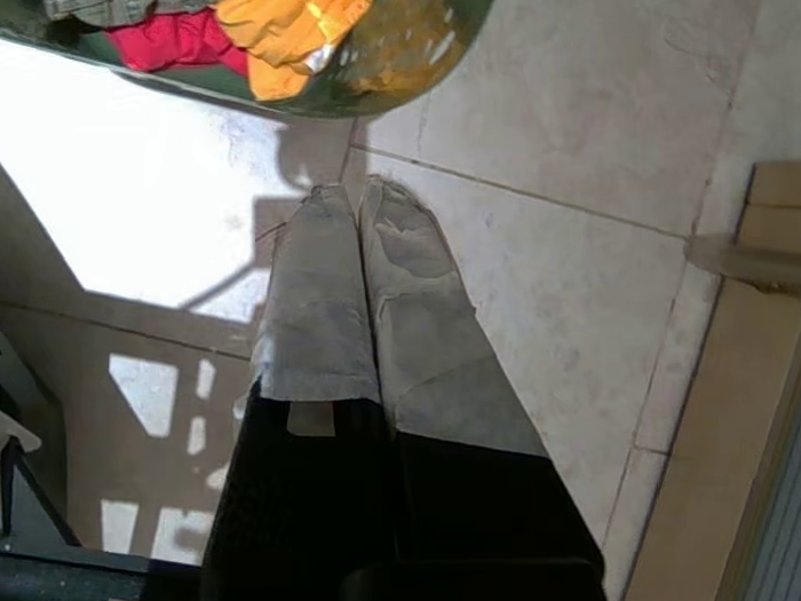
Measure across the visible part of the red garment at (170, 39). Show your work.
Real span ≈ 9.2 cm
Edges: (108, 37), (231, 42)
Span in the image = √((231 − 108)² + (42 − 37)²) = 123 px
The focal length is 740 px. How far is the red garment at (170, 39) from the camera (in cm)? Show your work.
Depth = focal length × real span ÷ span in the image = 740 × 9.2 ÷ 123 = 55.3 cm
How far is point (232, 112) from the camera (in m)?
0.626
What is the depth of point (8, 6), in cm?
42.7
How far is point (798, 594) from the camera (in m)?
0.529
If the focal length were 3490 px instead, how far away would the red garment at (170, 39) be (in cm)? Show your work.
Depth = focal length × real span ÷ span in the image = 3490 × 9.2 ÷ 123 = 261.0 cm
